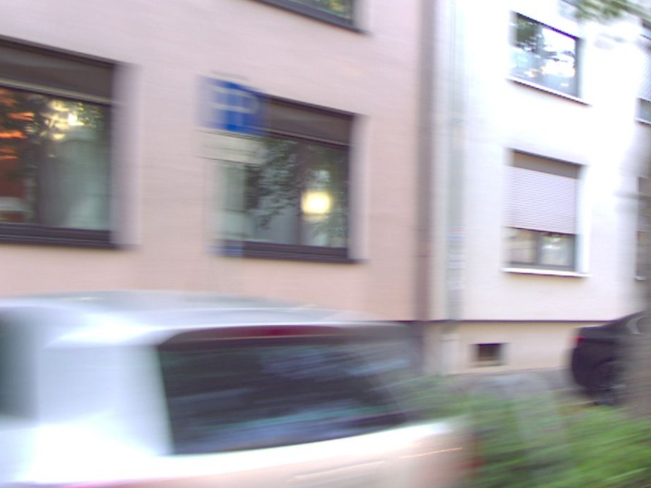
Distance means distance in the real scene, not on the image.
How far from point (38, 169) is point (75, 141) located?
0.77m

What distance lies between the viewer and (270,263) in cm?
936

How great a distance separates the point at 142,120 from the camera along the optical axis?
27.8ft

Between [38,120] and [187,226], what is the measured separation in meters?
1.82

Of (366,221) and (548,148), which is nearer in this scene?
(366,221)

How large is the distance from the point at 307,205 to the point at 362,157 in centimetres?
104

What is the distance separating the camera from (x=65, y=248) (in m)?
7.97

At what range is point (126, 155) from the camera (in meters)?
8.43

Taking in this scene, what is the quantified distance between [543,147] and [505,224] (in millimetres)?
1644

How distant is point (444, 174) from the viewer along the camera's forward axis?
11065mm

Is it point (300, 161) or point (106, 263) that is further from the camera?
point (300, 161)

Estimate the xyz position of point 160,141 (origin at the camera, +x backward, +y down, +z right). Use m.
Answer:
(-8.60, -1.08, -1.81)

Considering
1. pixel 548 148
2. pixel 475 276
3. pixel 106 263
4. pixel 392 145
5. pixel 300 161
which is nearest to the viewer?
pixel 106 263

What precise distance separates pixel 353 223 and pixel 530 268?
11.7ft

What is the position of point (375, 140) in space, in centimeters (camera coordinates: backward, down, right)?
(-1035, -136, 71)

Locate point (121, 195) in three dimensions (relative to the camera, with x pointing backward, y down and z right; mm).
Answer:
(-8422, -498, -2192)

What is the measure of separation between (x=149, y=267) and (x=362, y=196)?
10.3 ft

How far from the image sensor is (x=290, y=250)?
970 centimetres

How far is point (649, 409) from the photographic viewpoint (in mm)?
9111

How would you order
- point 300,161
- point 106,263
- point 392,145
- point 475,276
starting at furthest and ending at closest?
point 475,276 > point 392,145 > point 300,161 > point 106,263

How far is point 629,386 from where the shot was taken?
3.98 meters

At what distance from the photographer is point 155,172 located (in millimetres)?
8542
